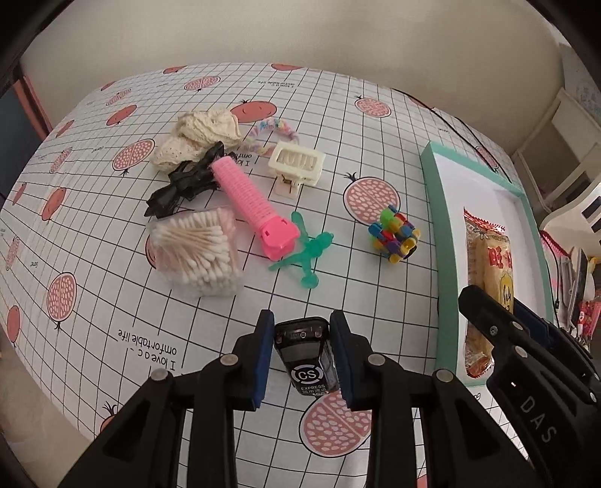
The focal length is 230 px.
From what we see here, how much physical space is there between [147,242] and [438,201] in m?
0.311

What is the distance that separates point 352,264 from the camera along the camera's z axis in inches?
8.00

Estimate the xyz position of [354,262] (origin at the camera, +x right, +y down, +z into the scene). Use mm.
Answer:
(49, 4, 204)

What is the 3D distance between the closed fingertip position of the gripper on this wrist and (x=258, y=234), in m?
0.085

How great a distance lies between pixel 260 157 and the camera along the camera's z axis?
24.5cm

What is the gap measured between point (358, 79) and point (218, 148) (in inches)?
14.08

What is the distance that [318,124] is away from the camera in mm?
280

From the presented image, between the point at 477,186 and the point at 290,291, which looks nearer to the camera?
the point at 290,291

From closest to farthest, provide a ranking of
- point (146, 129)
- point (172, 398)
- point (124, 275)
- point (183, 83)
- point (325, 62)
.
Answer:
point (172, 398) < point (124, 275) < point (146, 129) < point (183, 83) < point (325, 62)

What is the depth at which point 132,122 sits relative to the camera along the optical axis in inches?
10.74

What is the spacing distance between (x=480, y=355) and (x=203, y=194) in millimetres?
271

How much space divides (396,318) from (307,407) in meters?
0.107

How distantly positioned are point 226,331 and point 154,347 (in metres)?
0.069

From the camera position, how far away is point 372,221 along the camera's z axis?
0.223 meters

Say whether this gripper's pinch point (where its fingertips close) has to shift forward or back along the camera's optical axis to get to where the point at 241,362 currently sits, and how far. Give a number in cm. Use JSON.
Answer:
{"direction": "back", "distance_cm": 5.3}

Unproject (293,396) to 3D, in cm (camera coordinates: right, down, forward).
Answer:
(-0.4, 10.7, 15.7)

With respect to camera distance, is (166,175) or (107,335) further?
(166,175)

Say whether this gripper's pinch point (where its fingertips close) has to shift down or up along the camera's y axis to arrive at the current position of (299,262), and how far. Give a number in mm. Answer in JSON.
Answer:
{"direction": "up", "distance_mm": 31}

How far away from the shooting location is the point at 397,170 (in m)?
0.258

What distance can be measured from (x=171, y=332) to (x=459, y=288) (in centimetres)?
28.2

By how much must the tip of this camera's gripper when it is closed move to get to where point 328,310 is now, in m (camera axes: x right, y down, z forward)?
(0.024, 0.008, 0.056)

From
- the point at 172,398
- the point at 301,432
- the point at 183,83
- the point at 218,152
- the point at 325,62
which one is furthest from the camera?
the point at 325,62

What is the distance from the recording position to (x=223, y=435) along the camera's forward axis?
45mm

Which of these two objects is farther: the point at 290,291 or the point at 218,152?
the point at 218,152

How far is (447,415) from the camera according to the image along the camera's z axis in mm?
47

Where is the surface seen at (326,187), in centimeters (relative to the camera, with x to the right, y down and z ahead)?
(2.8, -7.4, 23.5)

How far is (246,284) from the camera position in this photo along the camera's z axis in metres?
0.188
